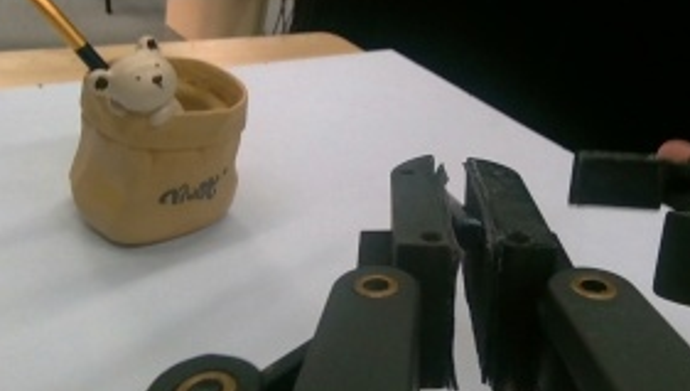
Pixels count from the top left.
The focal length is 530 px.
Prompt: What depth does the camera see pixel (327, 193) at? Give it in centimetres.
Response: 37.3 centimeters

Prompt: At what distance from the camera does the orange-and-dark handle at pixel (50, 6) appear? Give it in centimetres.
Response: 24.8 centimeters

Prompt: Pixel (607, 320) or pixel (472, 65): which one is nearer the camera?
Response: Pixel (607, 320)

Prompt: Could you tell me how far apart the orange-and-dark handle at pixel (50, 6) and pixel (315, 20) really are? Give it in centimetres.
Response: 135.3 centimeters

Prompt: Please compute the straight-line distance between pixel (141, 82) and pixel (607, 320). Give it in centimetres.
Response: 21.7 centimeters

Prompt: Can you tell how far pixel (315, 20) is from the camera? Give it in centimetres.
Response: 153.6 centimeters

